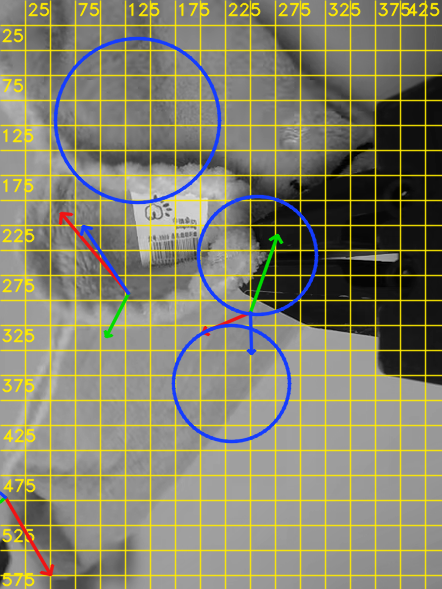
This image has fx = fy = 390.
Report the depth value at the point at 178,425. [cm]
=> 20.5cm from the camera.
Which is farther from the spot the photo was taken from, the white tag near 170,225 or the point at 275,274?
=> It's the white tag near 170,225.
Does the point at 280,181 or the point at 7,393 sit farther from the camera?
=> The point at 7,393 is more distant.
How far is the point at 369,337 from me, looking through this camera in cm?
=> 14.9cm or so.
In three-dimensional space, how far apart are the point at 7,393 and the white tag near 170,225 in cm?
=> roughly 23.7cm
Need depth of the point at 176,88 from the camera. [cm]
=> Roughly 13.0cm.
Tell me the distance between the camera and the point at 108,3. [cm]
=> Roughly 12.9cm from the viewpoint.
